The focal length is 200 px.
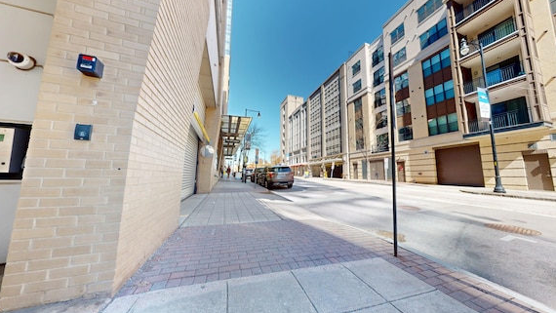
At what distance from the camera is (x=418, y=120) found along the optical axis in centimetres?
1972

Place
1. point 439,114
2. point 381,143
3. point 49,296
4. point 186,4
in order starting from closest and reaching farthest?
point 49,296 < point 186,4 < point 439,114 < point 381,143

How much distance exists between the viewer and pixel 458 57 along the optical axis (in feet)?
51.7

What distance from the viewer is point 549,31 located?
38.6 feet

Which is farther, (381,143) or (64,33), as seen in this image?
(381,143)

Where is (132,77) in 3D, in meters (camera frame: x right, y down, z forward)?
(-1.74, -0.95, 2.50)

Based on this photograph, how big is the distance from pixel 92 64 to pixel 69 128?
725 millimetres

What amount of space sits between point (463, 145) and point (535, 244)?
1639 cm

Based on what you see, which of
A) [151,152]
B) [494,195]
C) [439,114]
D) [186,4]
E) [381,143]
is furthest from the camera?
[381,143]

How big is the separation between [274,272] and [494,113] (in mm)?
20703

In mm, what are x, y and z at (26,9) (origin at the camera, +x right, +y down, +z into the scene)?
(-3520, -2073, 2994)

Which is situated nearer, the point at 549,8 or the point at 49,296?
the point at 49,296

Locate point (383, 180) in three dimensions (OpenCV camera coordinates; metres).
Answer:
(13.30, 3.06, 24.50)

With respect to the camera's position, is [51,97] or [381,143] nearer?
[51,97]

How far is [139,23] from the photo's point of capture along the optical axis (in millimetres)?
2607

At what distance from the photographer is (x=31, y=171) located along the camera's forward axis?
2081mm

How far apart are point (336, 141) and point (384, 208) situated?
32.2 metres

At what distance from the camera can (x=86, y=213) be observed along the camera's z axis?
219 cm

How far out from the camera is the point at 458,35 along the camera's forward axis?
16291 millimetres

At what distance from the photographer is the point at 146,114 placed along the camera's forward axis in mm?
2800

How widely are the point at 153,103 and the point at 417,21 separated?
27980 millimetres

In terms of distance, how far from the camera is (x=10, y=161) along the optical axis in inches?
114

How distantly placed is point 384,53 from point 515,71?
14.8 metres
